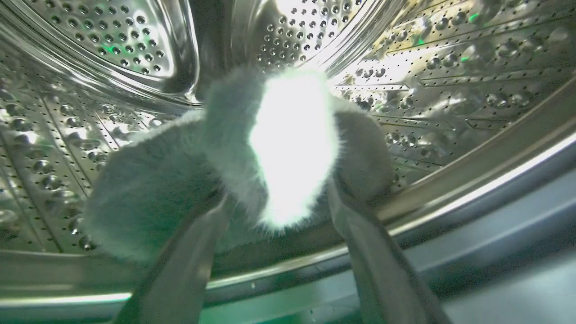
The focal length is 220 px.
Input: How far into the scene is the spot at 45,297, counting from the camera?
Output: Estimated at 0.084 m.
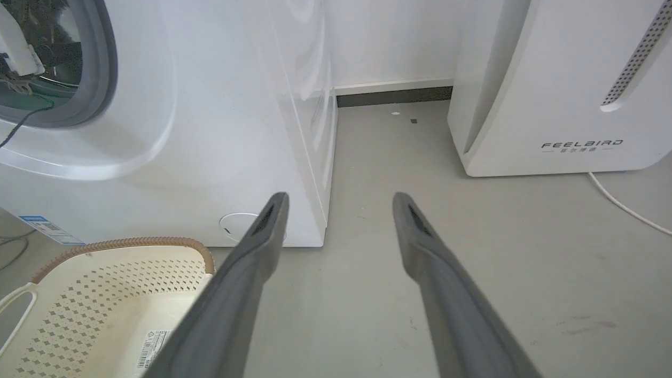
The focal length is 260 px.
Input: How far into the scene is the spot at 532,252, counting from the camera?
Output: Estimated at 0.465 m.
